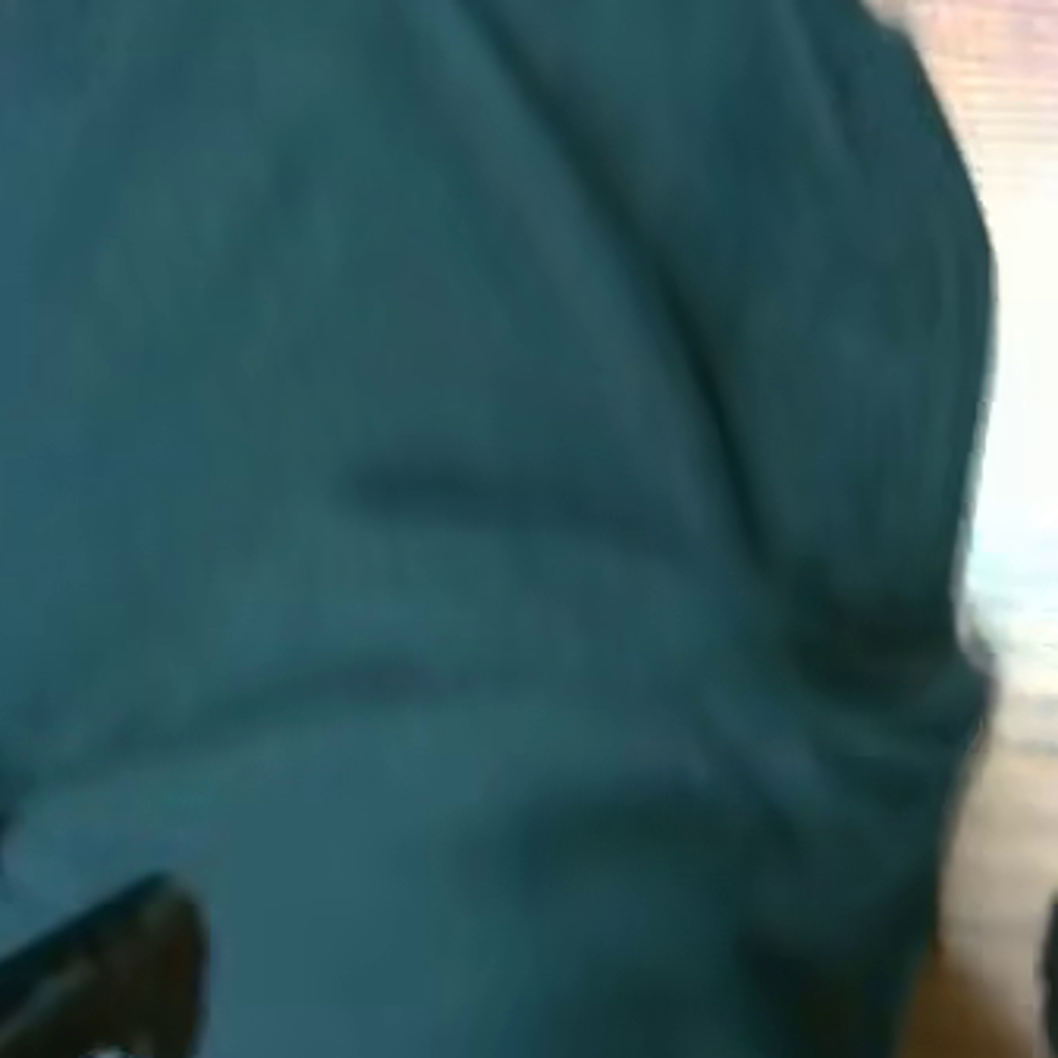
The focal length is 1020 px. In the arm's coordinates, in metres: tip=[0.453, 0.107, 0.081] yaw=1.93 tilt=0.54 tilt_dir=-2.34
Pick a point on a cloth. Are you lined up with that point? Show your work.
Cloth: pixel (306, 390)
Going straight down, the gripper lands at: (747, 787)
Error right in the picture ≈ -0.093 m
Error up in the picture ≈ 0.078 m
Picture right, in the arm's axes = (cos(yaw), sin(yaw)) = (cos(1.93), sin(1.93)) = (-0.352, 0.936)
Picture up, in the arm's axes = (-sin(yaw), cos(yaw)) = (-0.936, -0.352)
Move = error right × picture right + error up × picture up = -0.093 × (-0.352, 0.936) + 0.078 × (-0.936, -0.352) = (-0.040, -0.115) m
Target = tip + move = (0.453, 0.107) + (-0.040, -0.115) = (0.413, -0.008) m
Length of the move = √((-0.040)² + (-0.115)²) = 0.122 m
Lined up (within 0.02 m)? 0.122 ≥ 0.02, so no
